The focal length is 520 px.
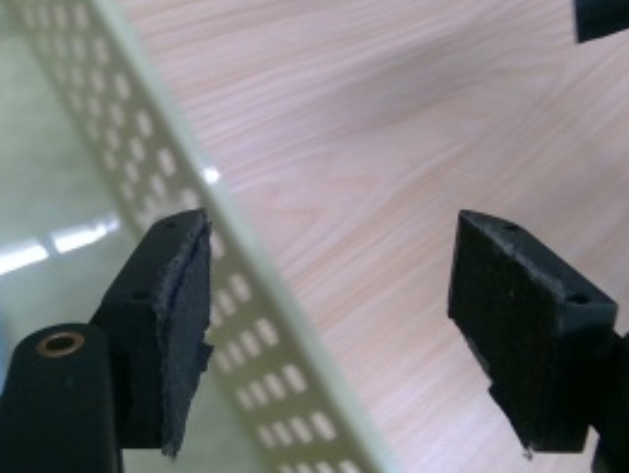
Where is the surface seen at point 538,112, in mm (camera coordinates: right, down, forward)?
(147, -82, 347)

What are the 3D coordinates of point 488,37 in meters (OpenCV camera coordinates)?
(0.119, -0.137, 0.359)

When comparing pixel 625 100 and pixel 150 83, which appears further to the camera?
pixel 625 100

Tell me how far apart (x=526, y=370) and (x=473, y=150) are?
252 mm

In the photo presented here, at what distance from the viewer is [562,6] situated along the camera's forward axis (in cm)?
40.9

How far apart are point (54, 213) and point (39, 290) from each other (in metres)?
0.03

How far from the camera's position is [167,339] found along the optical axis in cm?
7.2

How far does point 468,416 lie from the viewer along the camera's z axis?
0.24m

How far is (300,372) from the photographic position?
14.7 cm

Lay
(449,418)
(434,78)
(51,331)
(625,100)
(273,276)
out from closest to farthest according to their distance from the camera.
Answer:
(51,331)
(273,276)
(449,418)
(434,78)
(625,100)

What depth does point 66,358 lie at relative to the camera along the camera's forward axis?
6.3 cm

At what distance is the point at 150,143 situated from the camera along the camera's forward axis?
0.538 feet

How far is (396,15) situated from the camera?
0.33 meters

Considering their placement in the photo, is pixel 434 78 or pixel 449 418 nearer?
pixel 449 418

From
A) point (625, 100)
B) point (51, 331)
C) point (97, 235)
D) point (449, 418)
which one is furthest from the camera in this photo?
point (625, 100)

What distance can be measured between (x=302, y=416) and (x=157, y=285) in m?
0.10

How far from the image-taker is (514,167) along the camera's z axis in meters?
0.32

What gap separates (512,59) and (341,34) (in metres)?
0.13

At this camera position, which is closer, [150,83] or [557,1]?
[150,83]

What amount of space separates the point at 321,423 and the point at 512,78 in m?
0.29

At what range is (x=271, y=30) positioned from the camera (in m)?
0.29

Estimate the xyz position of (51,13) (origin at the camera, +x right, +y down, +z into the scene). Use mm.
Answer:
(-99, -84, 187)

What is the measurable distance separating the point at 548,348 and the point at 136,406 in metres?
0.06
